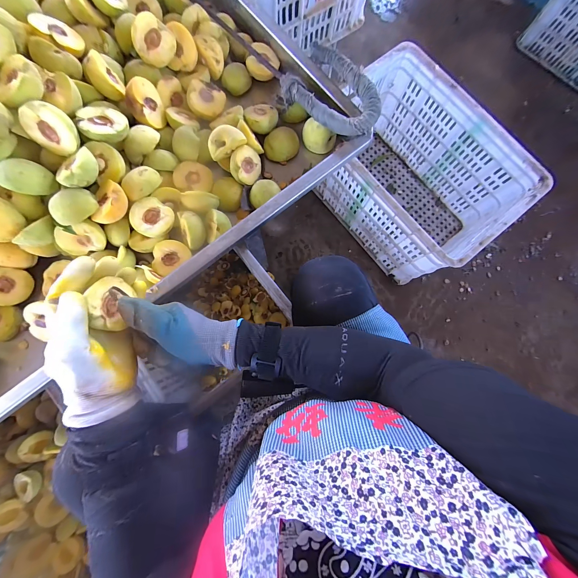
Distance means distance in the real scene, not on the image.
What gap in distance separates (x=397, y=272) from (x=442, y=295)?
206 millimetres

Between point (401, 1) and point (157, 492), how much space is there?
1.792 metres

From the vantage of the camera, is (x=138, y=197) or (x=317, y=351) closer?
(x=317, y=351)

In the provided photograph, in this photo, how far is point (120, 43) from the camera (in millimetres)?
418

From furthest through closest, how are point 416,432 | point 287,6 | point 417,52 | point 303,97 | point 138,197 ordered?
point 417,52, point 287,6, point 303,97, point 138,197, point 416,432

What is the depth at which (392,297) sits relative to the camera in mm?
837

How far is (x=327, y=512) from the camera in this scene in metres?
0.160

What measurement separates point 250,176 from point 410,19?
133.5cm

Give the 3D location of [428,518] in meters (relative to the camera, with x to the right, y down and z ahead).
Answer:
(0.086, 0.141, 0.152)

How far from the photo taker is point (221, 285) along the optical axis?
30.49 inches

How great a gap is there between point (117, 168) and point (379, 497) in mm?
483

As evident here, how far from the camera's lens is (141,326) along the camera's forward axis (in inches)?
10.85

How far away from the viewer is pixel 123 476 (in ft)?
0.847

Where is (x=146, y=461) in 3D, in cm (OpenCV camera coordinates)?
(-16.2, 19.5, 27.9)

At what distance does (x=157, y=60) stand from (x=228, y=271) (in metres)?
0.512

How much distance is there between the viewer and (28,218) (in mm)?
343

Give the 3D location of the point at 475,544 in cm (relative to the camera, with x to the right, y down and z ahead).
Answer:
(10.1, 13.9, 13.4)

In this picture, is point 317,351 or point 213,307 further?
point 213,307

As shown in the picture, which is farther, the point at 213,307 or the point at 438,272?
the point at 438,272

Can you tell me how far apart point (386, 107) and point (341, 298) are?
0.829 m

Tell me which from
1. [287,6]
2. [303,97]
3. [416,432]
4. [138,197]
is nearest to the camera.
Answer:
[416,432]

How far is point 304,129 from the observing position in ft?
1.424

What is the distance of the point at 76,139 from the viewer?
0.332 m
